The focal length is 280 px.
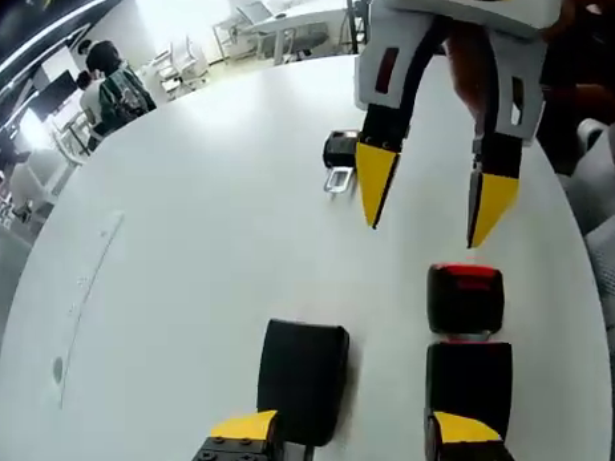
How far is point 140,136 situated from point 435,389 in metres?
0.682

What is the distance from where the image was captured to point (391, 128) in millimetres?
136

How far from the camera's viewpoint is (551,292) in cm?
15.1

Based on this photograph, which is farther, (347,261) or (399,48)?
(347,261)

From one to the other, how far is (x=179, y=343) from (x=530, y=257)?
299mm

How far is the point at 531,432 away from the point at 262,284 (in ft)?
0.750

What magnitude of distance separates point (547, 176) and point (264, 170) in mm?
310

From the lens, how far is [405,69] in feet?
0.405

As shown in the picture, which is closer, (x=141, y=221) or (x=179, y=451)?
(x=179, y=451)

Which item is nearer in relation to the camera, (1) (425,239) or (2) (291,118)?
(1) (425,239)

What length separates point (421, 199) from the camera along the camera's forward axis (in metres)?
0.231

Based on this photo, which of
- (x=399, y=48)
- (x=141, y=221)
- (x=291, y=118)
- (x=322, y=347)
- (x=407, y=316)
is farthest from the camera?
(x=291, y=118)

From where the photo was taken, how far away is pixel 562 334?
5.15 inches

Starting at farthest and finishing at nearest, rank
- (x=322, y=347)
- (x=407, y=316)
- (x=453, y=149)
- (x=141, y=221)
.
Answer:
(x=141, y=221)
(x=453, y=149)
(x=407, y=316)
(x=322, y=347)

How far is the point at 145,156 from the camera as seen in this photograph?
44.4 centimetres

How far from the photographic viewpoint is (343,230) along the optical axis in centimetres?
23.0

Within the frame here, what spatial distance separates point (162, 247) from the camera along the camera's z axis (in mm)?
279

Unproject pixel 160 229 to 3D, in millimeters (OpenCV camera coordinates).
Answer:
(-174, -8, 300)

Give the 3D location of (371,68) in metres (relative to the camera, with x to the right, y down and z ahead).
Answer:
(0.029, -0.087, 0.129)

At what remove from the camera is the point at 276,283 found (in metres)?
0.216

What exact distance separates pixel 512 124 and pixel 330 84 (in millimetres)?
362

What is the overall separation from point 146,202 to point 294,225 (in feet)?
0.777

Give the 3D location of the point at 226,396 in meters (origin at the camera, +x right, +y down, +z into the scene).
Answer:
(-0.063, 0.115, 0.171)
